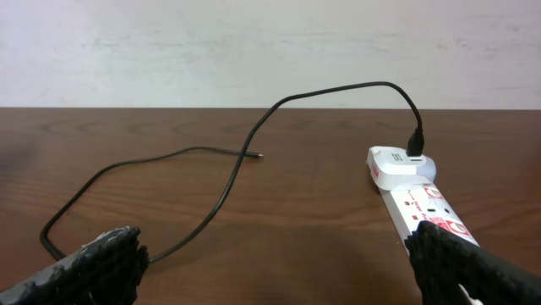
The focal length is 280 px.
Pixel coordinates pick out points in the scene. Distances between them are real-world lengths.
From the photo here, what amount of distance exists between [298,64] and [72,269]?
0.547m

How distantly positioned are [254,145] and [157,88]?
29.1cm

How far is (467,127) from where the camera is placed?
0.502 meters

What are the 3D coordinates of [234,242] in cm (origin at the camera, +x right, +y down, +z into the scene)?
(-3.6, 10.0, 29.9)

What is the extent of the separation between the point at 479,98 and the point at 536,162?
0.218m

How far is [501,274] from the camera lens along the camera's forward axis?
0.198ft

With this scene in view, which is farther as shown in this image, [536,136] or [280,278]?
[536,136]

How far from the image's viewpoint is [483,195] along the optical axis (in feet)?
1.140

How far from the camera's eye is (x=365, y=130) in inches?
19.78

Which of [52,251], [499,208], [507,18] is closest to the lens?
[52,251]

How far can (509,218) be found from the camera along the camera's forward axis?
314mm

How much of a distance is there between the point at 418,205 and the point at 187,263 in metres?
0.264

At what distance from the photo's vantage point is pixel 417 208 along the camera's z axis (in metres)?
0.310

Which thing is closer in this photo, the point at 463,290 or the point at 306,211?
the point at 463,290

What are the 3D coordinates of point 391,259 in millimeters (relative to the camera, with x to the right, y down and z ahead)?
(124, 109, 273)

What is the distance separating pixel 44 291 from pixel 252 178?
0.336 metres

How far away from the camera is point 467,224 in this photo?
12.16 inches

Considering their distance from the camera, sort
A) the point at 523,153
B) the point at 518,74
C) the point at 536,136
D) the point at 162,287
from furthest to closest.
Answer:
the point at 518,74 > the point at 536,136 > the point at 523,153 > the point at 162,287

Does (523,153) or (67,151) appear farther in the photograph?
(67,151)

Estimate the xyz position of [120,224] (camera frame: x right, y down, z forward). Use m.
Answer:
(-0.177, 0.088, 0.327)

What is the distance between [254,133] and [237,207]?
7.48 inches

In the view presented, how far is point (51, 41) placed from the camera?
57.0 centimetres

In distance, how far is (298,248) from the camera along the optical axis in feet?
0.949
